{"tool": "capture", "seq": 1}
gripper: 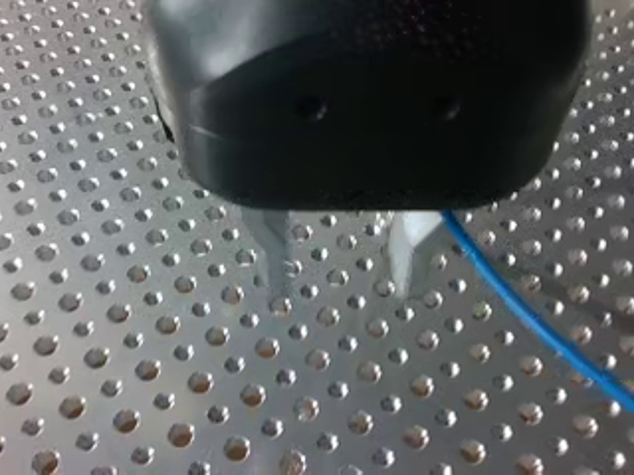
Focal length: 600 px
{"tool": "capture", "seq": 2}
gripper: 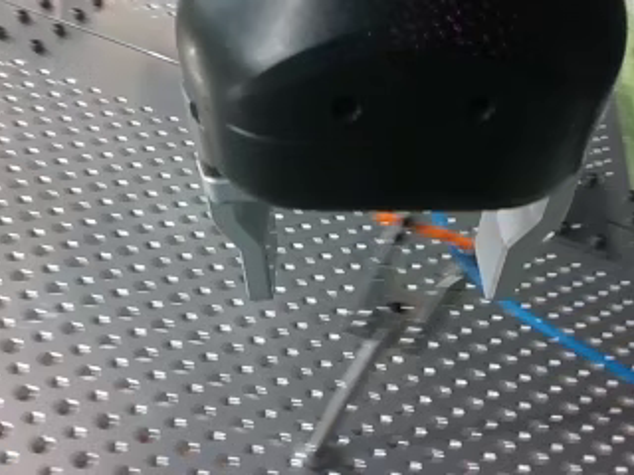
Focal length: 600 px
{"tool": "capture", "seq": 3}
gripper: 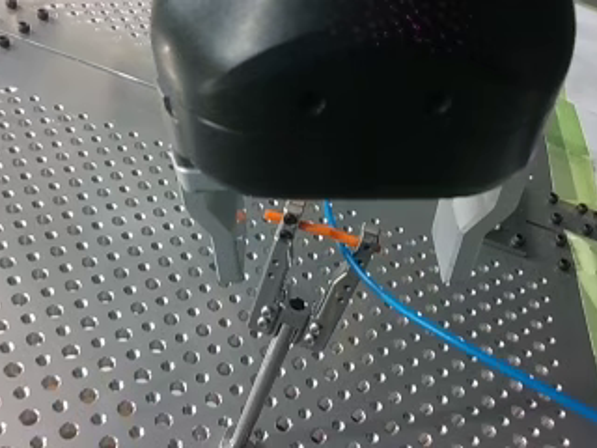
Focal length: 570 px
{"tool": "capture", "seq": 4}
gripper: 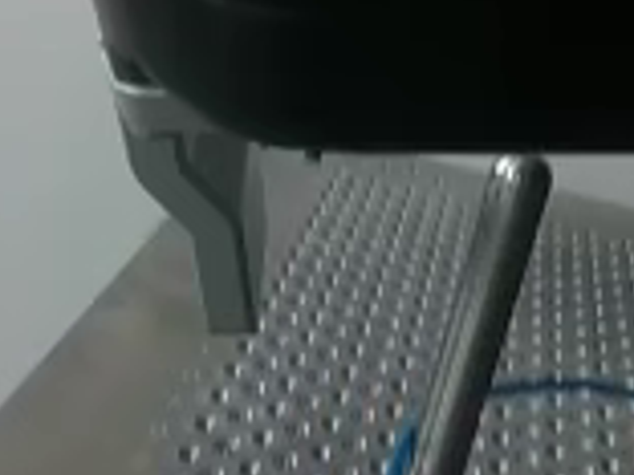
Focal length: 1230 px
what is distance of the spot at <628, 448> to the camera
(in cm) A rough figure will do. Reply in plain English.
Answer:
In camera coordinates, the spot at <628, 448> has a depth of 45 cm.
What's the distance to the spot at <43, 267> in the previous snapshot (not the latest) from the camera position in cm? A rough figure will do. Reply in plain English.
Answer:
Seen from the camera, the spot at <43, 267> in the previous snapshot (not the latest) lies at a depth of 34 cm.
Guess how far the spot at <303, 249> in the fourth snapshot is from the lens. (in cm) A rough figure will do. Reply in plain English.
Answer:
Judging by eye, the spot at <303, 249> in the fourth snapshot is 56 cm from the camera.
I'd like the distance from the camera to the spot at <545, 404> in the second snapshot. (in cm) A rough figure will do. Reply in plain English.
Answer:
The spot at <545, 404> in the second snapshot appears at a camera distance of 35 cm.
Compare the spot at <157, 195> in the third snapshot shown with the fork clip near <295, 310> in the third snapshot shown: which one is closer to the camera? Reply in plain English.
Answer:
Looking at the spot at <157, 195> in the third snapshot shown and the fork clip near <295, 310> in the third snapshot shown, what sits nearer the lens is the fork clip near <295, 310> in the third snapshot shown.
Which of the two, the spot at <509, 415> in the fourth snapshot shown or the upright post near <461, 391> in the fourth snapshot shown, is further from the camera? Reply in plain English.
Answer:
Between the spot at <509, 415> in the fourth snapshot shown and the upright post near <461, 391> in the fourth snapshot shown, the more distant from the lens is the spot at <509, 415> in the fourth snapshot shown.
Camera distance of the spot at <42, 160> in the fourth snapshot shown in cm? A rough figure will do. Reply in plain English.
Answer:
Seen from the camera, the spot at <42, 160> in the fourth snapshot shown lies at a depth of 126 cm.
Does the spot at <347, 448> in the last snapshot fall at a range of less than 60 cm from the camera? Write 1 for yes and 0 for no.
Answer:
1
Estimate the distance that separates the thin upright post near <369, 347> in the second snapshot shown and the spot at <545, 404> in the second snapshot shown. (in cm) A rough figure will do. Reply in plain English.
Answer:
Between the thin upright post near <369, 347> in the second snapshot shown and the spot at <545, 404> in the second snapshot shown, the distance is 18 cm.
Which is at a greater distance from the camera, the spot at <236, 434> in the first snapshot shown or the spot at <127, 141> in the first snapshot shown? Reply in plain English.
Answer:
Depth comparison of the spot at <236, 434> in the first snapshot shown and the spot at <127, 141> in the first snapshot shown: the farther is the spot at <127, 141> in the first snapshot shown.
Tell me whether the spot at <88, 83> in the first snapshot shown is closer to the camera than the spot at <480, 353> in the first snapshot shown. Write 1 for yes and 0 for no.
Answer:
0
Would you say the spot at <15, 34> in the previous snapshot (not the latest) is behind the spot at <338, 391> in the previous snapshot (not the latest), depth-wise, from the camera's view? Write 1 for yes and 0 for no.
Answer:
1
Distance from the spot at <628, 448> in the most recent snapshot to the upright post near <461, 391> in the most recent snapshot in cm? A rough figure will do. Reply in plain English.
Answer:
The segment joining the upright post near <461, 391> in the most recent snapshot and the spot at <628, 448> in the most recent snapshot has a length of 23 cm.
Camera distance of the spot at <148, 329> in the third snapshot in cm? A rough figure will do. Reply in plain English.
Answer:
Relative to the camera, the spot at <148, 329> in the third snapshot sits at a depth of 33 cm.
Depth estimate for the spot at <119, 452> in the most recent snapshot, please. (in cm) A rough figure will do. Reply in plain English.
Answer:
From the lens, the spot at <119, 452> in the most recent snapshot is about 39 cm away.
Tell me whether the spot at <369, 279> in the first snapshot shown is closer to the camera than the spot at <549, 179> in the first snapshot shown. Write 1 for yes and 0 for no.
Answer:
1
